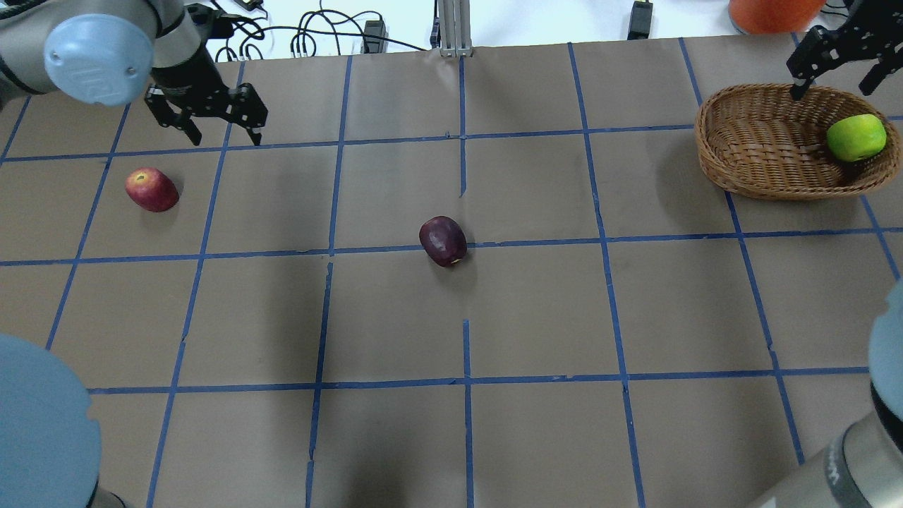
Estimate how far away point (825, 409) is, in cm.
74.3
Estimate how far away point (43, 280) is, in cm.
90.5
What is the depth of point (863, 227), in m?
0.860
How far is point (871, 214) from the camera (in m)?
0.868
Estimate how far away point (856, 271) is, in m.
0.827
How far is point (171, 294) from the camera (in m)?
0.876
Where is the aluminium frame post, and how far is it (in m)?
(453, 15), 0.973 m
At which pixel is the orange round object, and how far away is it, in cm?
(755, 17), 110.2 cm
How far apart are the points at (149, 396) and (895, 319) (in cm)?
93.0
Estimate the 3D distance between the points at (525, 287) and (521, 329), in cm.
7.3
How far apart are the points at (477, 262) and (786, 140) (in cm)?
62.2
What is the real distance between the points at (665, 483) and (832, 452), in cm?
43.7
